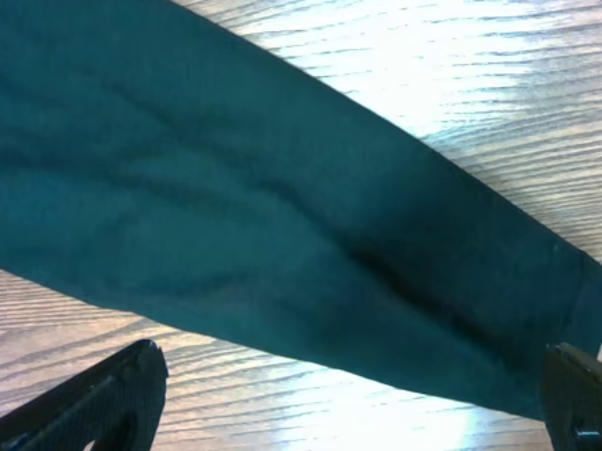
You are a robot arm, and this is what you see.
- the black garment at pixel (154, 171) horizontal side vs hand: left
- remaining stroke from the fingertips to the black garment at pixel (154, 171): 18 centimetres
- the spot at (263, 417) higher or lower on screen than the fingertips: lower
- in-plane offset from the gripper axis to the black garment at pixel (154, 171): left: 12 centimetres, then down: 2 centimetres
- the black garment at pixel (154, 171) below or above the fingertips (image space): above
